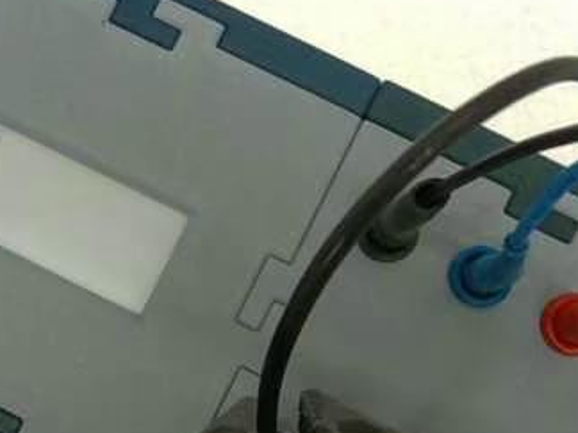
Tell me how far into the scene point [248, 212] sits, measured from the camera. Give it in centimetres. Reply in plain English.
17 centimetres or so.

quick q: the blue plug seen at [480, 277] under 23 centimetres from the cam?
Yes.

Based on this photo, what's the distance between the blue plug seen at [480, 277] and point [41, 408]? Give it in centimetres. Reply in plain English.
Around 10 centimetres, point to point.

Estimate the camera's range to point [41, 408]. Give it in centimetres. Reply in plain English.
Estimated at 16 centimetres.

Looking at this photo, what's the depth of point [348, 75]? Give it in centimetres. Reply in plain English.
18 centimetres.

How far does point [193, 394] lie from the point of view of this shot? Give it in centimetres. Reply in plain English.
Close to 16 centimetres.

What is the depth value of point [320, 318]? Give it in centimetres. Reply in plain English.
Its depth is about 17 centimetres.

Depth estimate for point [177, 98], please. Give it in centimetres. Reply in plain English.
17 centimetres.

